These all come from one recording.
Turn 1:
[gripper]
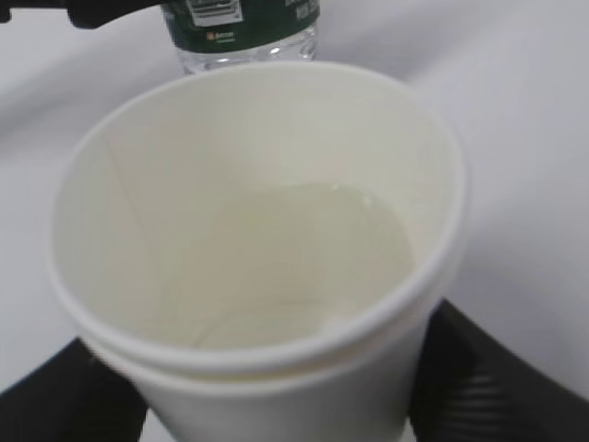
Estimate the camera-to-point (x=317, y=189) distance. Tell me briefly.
That's 12.6 cm.
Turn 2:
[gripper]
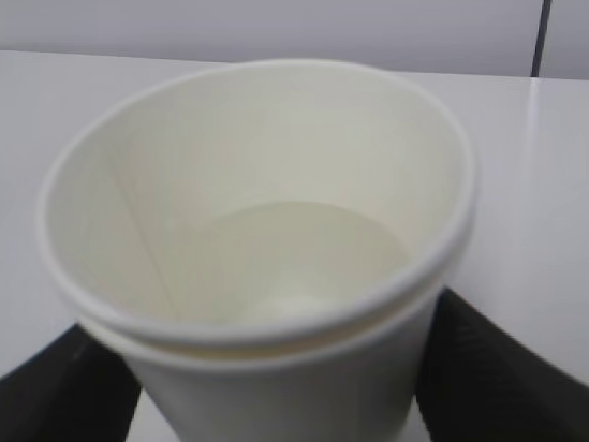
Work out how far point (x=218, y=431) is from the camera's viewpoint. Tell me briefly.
8.2 cm.
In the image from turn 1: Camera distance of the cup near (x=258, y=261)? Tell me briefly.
14.2 cm, roughly.
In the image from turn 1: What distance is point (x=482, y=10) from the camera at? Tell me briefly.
It's about 31.0 cm away.
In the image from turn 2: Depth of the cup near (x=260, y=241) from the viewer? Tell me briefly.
Close to 13.5 cm.
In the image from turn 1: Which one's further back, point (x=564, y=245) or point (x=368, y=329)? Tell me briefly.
Point (x=564, y=245) is the more distant one.
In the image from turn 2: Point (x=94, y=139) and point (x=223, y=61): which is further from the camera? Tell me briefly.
Point (x=223, y=61), I'd say.
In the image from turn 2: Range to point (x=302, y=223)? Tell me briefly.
Its depth is about 13.1 cm.
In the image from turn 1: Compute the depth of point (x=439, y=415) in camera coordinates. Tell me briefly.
9.9 cm.
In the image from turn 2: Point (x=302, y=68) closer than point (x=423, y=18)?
Yes.
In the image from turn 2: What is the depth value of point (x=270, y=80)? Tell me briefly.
Point (x=270, y=80) sits about 11.2 cm away.
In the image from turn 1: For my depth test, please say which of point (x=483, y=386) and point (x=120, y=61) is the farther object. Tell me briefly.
Farther: point (x=120, y=61)
